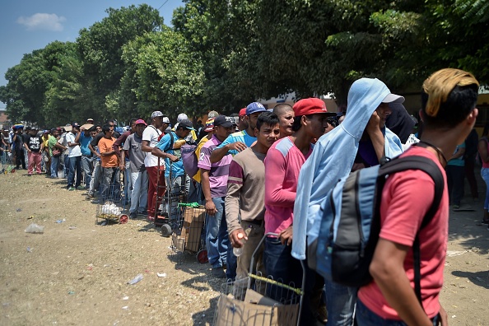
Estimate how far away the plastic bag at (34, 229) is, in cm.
774.6
